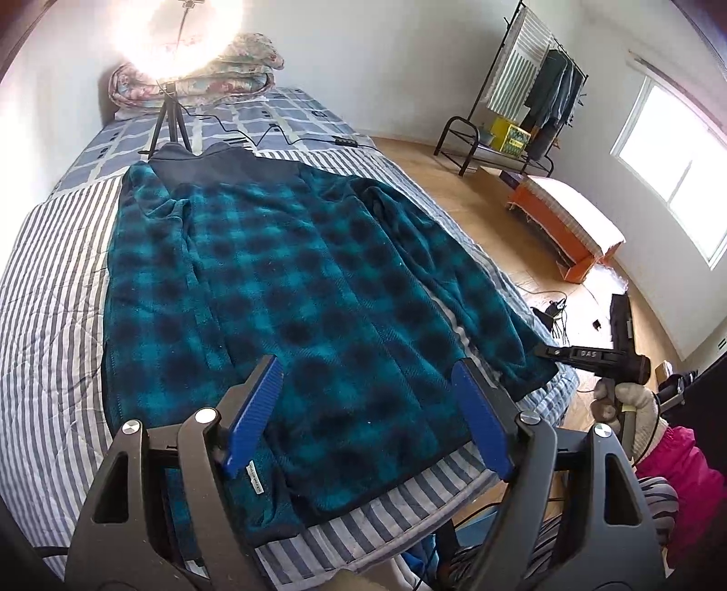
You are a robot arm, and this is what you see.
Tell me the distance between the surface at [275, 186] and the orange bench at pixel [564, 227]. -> Approximately 173 cm
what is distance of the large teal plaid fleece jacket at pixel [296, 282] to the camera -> Approximately 36 cm
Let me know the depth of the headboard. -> I can't find the headboard in this picture.
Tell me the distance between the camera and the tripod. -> Approximately 42 cm
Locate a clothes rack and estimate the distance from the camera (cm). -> [531, 105], 176 cm
